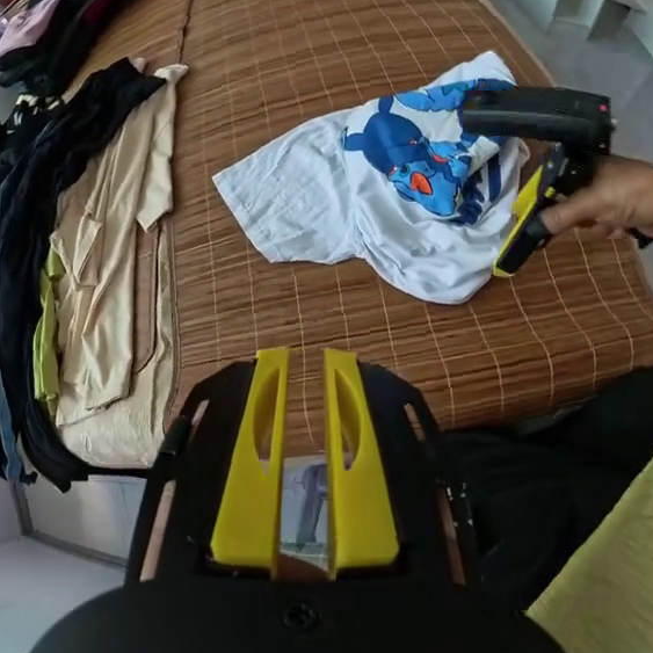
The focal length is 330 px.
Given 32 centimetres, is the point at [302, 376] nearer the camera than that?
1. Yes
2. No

2.

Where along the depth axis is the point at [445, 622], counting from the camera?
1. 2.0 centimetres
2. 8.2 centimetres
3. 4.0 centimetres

3.

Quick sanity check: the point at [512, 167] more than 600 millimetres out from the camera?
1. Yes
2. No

2.

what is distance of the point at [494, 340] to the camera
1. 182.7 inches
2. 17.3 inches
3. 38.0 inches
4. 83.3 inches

2.

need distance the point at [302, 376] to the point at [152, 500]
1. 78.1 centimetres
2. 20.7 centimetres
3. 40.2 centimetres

3.

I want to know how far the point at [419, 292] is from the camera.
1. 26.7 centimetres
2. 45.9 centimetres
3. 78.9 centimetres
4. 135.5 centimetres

2.

